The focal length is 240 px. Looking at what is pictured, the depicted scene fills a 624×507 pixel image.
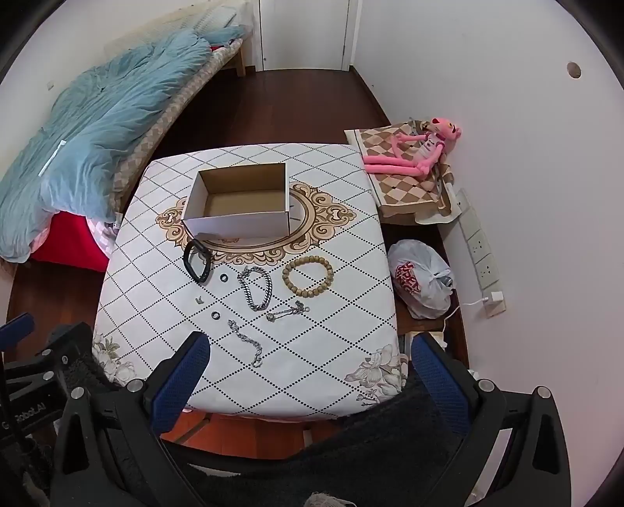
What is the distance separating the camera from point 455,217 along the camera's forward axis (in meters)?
0.743

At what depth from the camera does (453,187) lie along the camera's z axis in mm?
752

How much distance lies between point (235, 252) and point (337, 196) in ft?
0.747

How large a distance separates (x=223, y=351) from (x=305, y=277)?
0.590ft

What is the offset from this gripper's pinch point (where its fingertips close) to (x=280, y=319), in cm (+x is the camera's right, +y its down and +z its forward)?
(-4.7, 4.8, 23.4)

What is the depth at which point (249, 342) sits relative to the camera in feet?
1.130

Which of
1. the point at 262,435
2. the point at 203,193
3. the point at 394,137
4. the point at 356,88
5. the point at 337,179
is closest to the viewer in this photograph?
the point at 203,193

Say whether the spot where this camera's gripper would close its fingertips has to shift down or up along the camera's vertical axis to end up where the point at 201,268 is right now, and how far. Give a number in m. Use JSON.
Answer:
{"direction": "up", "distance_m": 0.030}

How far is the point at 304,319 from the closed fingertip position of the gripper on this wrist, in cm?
24.0

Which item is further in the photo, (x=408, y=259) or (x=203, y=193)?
(x=408, y=259)

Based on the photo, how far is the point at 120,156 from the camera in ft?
1.598

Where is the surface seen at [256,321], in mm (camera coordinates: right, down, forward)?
(-84, 87, 360)

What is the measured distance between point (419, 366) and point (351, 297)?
0.931 ft

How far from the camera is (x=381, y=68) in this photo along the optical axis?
3.897 ft

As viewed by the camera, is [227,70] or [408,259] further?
[227,70]

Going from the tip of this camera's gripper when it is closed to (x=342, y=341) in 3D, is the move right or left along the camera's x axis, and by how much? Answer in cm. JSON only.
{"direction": "right", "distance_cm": 4.7}

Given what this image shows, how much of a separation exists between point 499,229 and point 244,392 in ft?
2.465

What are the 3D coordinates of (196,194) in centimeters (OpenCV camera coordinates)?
(-21.5, -13.4, 40.6)

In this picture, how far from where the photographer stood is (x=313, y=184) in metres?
0.486

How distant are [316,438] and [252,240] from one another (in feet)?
2.118

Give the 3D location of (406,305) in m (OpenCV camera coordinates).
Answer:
(0.349, 0.149, 0.821)

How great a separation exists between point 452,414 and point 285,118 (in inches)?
65.00

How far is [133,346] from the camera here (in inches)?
12.71

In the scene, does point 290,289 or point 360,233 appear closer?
point 290,289

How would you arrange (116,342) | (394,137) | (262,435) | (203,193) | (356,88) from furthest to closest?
1. (356,88)
2. (394,137)
3. (262,435)
4. (203,193)
5. (116,342)

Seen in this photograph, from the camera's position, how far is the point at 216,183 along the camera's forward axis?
440 mm

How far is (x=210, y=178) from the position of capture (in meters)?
0.426
